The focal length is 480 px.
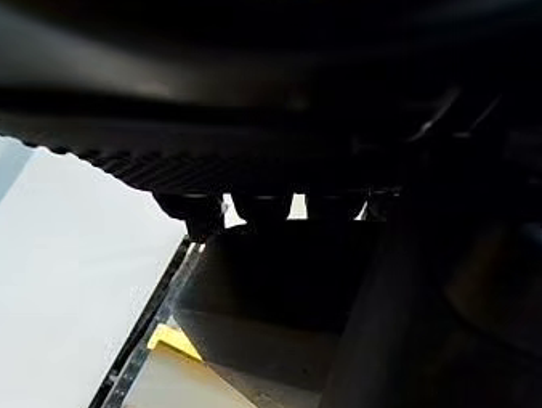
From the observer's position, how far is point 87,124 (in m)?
0.070

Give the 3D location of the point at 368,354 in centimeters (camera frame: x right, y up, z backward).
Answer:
(1.5, -2.3, -7.0)

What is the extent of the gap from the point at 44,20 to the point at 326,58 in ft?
0.104

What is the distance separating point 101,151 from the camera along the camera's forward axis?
75 millimetres

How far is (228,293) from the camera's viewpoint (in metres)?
0.107

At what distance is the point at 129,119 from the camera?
0.067 meters

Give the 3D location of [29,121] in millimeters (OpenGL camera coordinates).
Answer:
(-33, 11, -72)

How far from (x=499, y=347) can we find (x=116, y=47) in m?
0.058

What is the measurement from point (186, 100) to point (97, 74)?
0.011 m

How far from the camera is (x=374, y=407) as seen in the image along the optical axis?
0.068 m

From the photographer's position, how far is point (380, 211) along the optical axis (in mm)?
93

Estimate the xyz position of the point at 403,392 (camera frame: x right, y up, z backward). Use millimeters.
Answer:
(19, -27, -65)

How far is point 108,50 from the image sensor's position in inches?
2.44

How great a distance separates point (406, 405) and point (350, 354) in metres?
0.013

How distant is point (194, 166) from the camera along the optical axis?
0.256 ft

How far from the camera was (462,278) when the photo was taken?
0.201ft
